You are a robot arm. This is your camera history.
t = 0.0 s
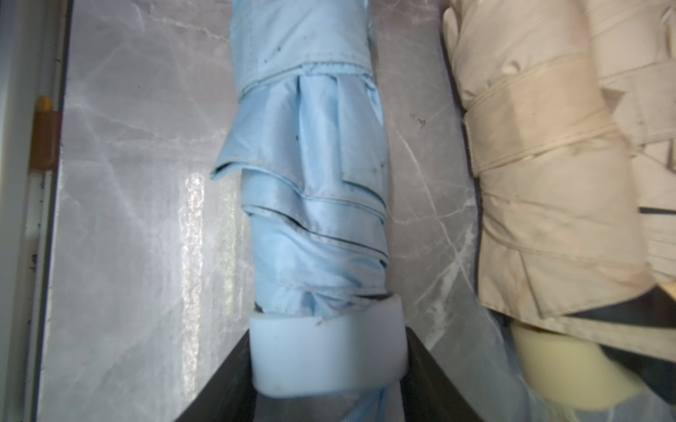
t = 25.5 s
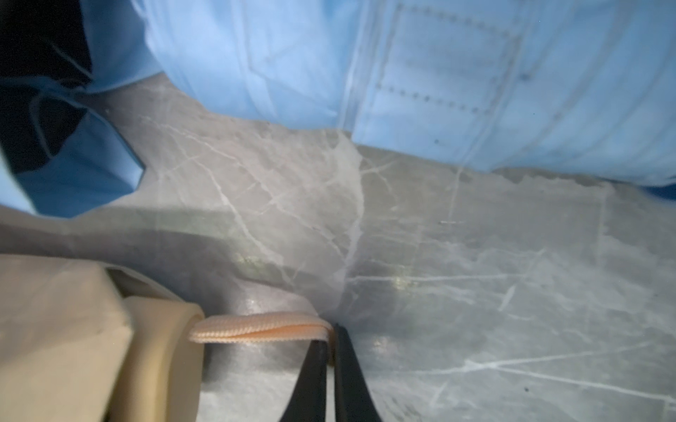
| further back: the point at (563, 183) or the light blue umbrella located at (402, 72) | The point at (563, 183). |
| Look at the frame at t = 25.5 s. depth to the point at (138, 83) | 8.6 cm. |
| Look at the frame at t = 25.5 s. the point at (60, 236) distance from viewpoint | 9.3 cm. |
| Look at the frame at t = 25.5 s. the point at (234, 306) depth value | 9.7 cm. |
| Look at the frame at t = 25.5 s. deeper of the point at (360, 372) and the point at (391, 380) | The point at (391, 380). |
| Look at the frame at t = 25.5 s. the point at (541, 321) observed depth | 9.9 cm. |
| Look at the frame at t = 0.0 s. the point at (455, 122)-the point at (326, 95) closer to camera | The point at (326, 95). |
